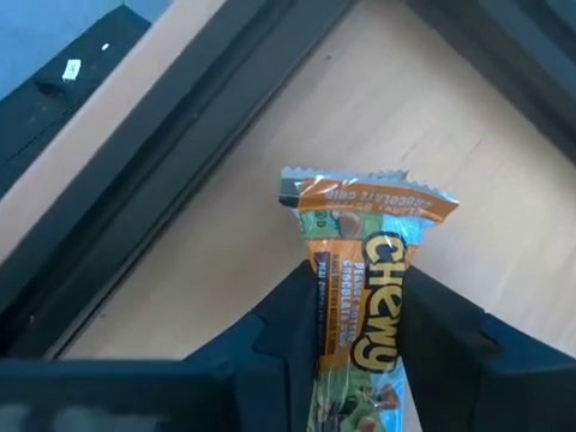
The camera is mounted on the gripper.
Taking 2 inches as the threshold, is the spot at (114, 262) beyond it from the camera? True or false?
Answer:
True
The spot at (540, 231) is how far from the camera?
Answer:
I'd estimate 4.2 inches.
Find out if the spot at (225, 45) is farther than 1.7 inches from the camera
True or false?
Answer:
True
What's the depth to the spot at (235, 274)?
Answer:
Looks like 4.2 inches.
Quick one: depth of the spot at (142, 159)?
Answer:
About 3.6 inches from the camera.
